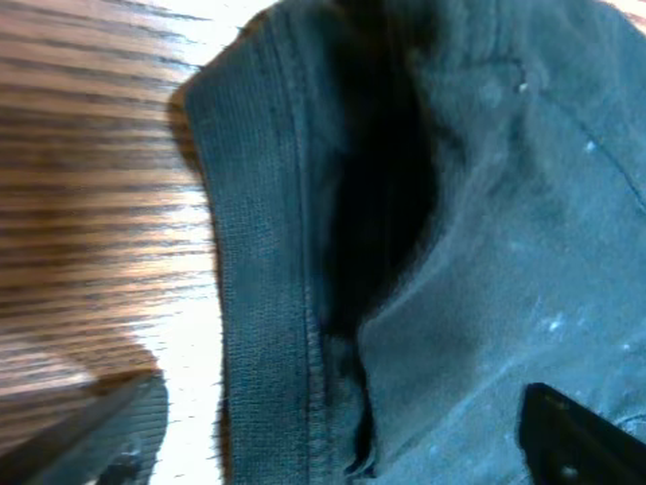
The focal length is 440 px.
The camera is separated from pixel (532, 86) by nine centimetres.
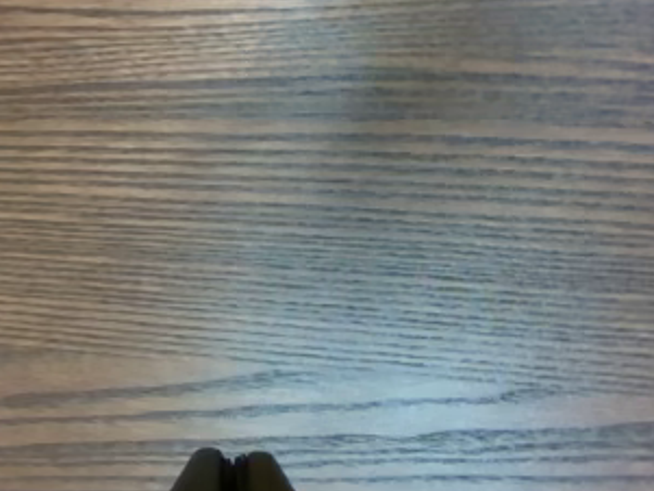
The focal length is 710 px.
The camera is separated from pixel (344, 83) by nineteen centimetres.
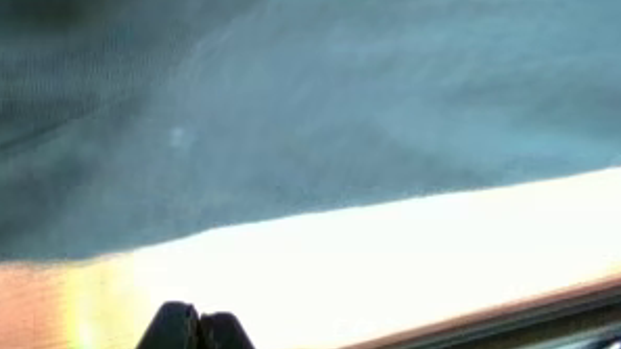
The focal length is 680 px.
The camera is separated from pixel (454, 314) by thirty-two centimetres.
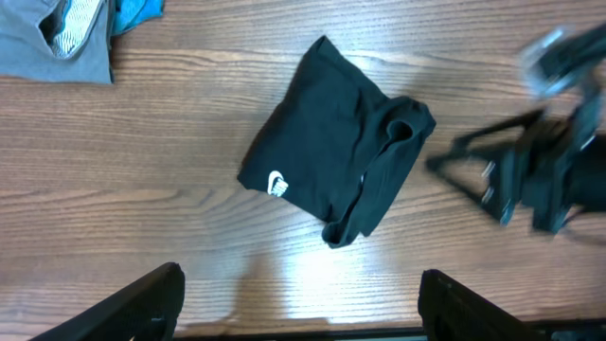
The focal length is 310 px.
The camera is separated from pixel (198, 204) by thirty-eight centimetres.
